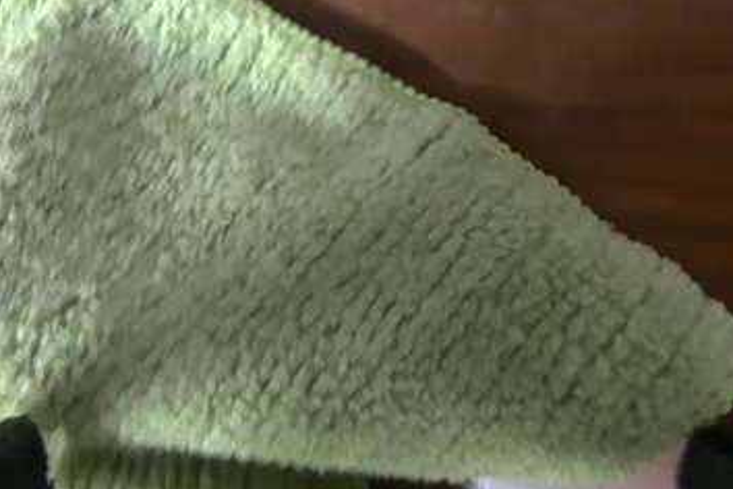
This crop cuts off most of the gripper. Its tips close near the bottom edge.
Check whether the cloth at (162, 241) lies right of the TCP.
nope
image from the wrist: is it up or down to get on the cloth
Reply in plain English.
It's up.
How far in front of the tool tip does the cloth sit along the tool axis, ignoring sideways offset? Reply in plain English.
39 millimeters in the pointing direction.
